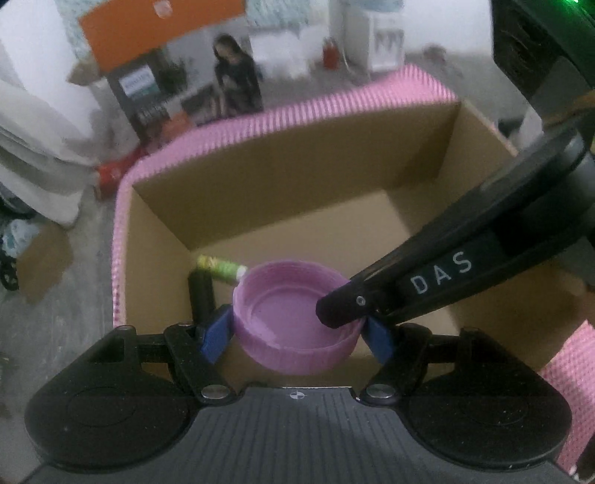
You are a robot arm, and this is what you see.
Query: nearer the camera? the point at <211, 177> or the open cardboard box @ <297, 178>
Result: The point at <211, 177> sits closer.
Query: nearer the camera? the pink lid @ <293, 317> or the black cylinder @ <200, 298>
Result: The pink lid sits closer.
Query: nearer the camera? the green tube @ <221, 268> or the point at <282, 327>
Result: The point at <282, 327> sits closer.
